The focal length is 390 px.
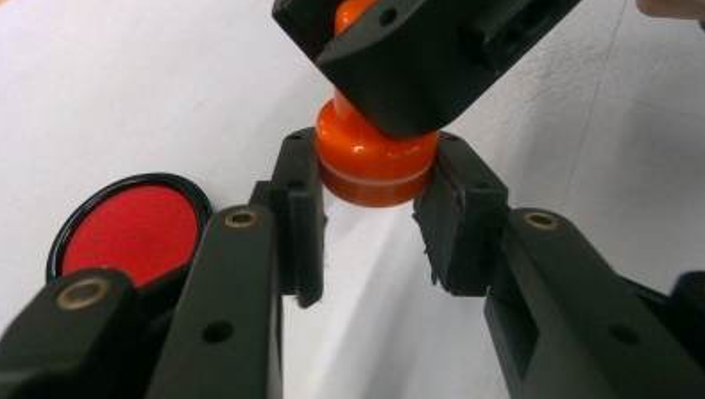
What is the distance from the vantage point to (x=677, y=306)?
63 millimetres

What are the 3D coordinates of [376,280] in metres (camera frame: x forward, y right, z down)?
(0.149, 0.009, 0.031)

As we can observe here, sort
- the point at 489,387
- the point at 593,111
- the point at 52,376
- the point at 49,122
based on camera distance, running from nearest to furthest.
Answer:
the point at 52,376 → the point at 489,387 → the point at 593,111 → the point at 49,122

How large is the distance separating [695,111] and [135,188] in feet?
0.814

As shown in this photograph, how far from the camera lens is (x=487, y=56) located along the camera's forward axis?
2.18 inches

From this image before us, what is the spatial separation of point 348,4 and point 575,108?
0.151 meters

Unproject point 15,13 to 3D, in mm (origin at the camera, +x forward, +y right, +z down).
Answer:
(272, -243, -134)

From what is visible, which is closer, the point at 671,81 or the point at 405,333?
the point at 405,333

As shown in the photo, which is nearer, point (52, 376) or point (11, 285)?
point (52, 376)

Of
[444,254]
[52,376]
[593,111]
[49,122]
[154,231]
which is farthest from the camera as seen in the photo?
[49,122]

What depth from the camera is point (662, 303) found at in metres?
0.066

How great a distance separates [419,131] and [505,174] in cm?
11.4

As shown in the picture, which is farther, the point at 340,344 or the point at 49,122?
the point at 49,122

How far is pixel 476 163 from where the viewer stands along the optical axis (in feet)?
0.287

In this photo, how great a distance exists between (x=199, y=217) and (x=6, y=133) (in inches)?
5.82

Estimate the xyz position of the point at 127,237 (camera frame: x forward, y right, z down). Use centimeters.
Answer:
(15.4, -9.1, 1.5)

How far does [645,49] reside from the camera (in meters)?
0.195

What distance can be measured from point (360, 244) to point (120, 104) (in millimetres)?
159

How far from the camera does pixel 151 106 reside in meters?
0.209

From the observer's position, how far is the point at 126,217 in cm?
15.9

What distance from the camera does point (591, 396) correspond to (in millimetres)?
48

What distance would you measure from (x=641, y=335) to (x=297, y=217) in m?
0.056

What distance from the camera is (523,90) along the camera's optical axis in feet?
0.621
